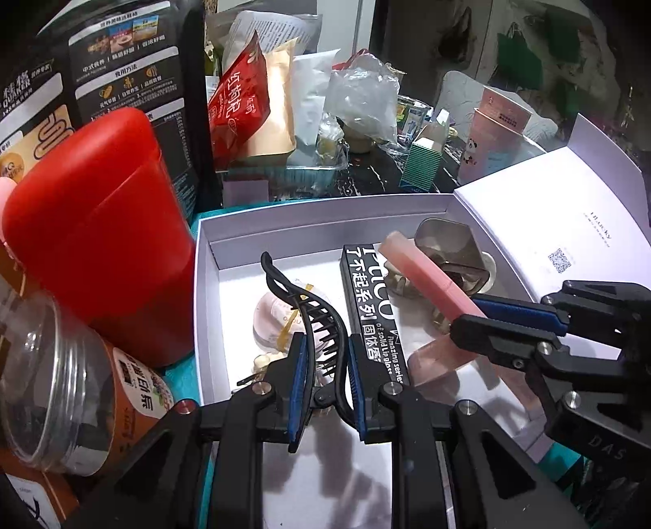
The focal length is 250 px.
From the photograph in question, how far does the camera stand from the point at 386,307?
6.62 inches

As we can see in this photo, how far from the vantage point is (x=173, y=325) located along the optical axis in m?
0.130

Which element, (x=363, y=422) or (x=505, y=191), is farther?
(x=505, y=191)

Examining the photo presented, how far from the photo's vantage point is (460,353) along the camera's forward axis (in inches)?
4.59

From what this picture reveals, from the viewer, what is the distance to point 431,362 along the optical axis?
126 mm

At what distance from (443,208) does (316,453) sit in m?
0.229

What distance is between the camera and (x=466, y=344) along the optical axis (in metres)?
0.101

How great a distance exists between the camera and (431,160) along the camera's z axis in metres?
0.266

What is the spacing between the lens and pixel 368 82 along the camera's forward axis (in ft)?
0.714

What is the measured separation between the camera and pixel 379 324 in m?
0.160

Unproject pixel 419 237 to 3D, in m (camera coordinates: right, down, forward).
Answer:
(0.063, -0.025, 0.156)

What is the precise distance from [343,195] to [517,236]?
0.660 feet

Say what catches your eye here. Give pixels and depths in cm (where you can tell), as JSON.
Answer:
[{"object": "black pouch", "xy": [24, 87]}, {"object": "black carton", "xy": [372, 321], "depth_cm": 16.1}]

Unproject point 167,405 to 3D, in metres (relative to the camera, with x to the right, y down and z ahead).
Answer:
(-0.090, 0.075, 0.108)

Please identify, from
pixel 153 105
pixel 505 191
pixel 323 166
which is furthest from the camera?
pixel 323 166

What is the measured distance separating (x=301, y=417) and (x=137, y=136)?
132mm

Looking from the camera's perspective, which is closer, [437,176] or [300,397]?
[300,397]

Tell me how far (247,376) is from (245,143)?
197mm
